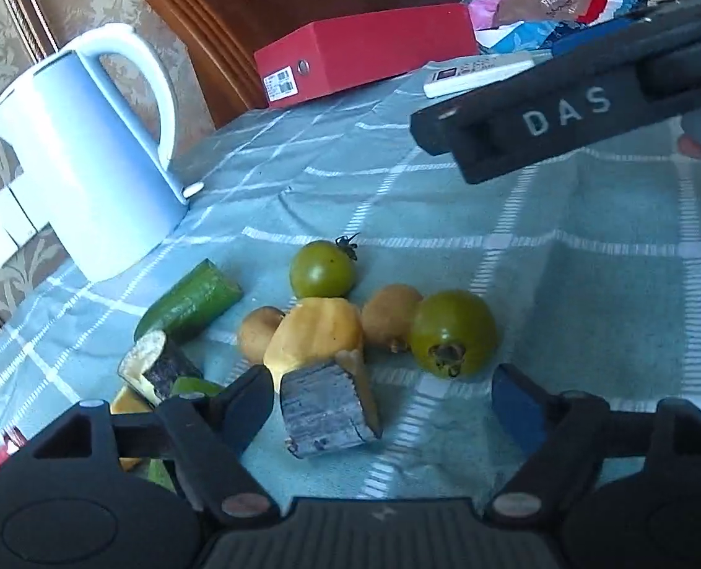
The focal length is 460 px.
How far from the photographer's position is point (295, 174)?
1.431 ft

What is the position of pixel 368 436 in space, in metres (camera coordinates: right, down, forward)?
(0.006, 0.054, 0.158)

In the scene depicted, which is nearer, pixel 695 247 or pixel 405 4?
pixel 695 247

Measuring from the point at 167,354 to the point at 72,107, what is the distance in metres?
0.312

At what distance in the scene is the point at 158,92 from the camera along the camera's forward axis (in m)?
0.416

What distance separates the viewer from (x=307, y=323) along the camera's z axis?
205mm

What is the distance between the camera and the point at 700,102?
7.4cm

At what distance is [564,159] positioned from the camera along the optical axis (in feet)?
0.879

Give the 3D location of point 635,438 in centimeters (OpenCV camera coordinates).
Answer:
(5.9, 3.4, 8.0)

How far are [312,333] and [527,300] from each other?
95 millimetres

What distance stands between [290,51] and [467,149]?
532 mm

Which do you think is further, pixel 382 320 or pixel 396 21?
pixel 396 21

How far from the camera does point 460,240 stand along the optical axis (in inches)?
9.81

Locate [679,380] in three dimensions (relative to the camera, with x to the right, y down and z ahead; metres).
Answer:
(0.114, 0.036, 0.130)

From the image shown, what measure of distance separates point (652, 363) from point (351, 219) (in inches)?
8.52

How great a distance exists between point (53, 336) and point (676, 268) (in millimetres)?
491

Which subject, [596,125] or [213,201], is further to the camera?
[213,201]

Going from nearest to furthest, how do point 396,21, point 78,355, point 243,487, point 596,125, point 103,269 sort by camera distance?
point 243,487, point 596,125, point 78,355, point 103,269, point 396,21

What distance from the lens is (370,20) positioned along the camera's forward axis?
0.532 metres

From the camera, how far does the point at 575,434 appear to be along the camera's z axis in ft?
0.255

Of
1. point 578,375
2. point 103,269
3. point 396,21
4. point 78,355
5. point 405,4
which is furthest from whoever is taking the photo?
point 405,4

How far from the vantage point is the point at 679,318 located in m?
0.149

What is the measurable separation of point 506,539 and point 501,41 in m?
0.865
